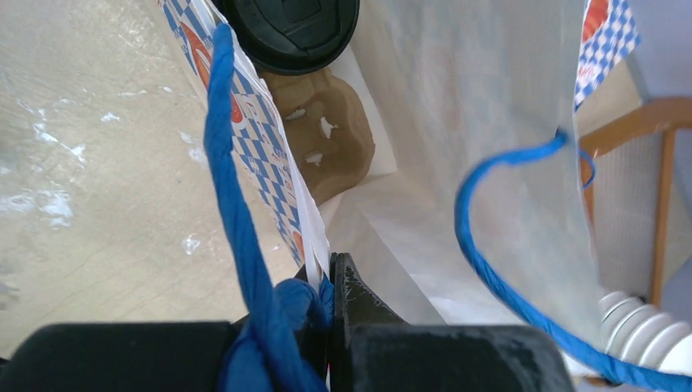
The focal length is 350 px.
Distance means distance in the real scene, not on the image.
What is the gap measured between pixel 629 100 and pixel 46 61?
0.67 m

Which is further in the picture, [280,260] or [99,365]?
[280,260]

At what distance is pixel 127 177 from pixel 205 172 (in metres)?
0.06

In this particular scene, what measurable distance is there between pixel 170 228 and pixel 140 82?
0.436ft

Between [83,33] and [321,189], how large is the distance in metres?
0.23

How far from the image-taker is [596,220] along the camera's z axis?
0.55 metres

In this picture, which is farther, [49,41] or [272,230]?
[272,230]

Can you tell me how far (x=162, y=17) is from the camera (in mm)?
280

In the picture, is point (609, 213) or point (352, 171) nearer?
point (352, 171)

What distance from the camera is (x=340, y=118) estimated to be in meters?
0.34

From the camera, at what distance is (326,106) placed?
1.094 feet

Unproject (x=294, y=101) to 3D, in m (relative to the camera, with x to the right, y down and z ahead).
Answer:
(-0.051, -0.089, 0.318)

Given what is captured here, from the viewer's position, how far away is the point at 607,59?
412 millimetres

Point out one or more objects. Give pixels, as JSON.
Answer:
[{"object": "bag", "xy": [458, 123]}]

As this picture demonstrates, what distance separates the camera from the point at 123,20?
10.72 inches

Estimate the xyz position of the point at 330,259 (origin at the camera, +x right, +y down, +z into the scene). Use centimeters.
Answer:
(-0.8, 2.2, 13.1)

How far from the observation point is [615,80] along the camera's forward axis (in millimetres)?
473

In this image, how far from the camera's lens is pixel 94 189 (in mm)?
302
